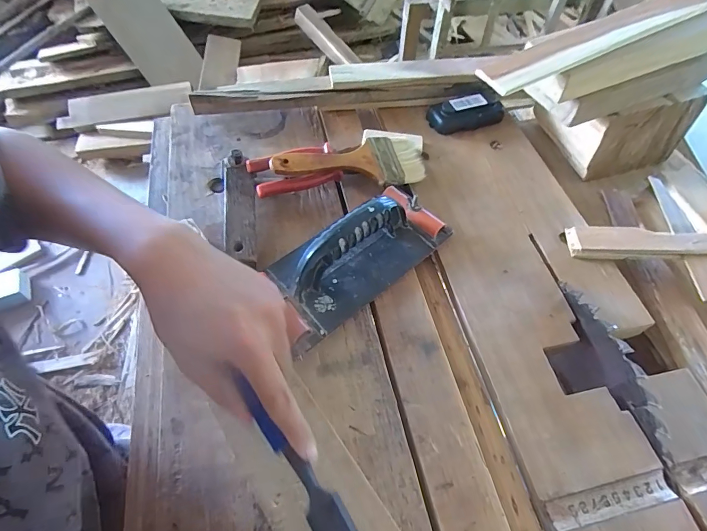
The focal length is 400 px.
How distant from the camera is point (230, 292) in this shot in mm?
263

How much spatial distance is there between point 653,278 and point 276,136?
503 mm

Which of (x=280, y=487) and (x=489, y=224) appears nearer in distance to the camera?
(x=280, y=487)

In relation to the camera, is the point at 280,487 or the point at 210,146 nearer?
the point at 280,487

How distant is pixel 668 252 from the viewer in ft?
1.436

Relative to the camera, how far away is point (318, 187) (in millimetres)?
493

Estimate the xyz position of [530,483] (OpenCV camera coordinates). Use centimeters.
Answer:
(14.5, 17.8, 32.7)

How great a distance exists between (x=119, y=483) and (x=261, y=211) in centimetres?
30.0

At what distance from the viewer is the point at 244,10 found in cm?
205.5

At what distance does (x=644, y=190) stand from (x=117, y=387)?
1.424m

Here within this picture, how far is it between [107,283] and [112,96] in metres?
0.956

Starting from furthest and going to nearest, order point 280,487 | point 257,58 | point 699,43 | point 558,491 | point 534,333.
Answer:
point 257,58 > point 699,43 > point 534,333 > point 558,491 > point 280,487

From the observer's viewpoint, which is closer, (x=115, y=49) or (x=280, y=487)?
(x=280, y=487)

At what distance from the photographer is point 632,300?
1.376ft

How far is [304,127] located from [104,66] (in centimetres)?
207.3

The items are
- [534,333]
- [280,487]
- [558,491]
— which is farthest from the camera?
[534,333]

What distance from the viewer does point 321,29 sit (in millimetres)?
2140

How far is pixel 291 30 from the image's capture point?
220.9 cm

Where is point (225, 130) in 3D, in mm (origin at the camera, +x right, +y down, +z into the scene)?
(-181, -190, 565)

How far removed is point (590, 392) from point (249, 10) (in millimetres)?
2286

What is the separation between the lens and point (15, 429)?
22.6 cm

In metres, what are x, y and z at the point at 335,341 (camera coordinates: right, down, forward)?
(-0.018, 0.074, 0.386)

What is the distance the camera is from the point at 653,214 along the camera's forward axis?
0.525 meters
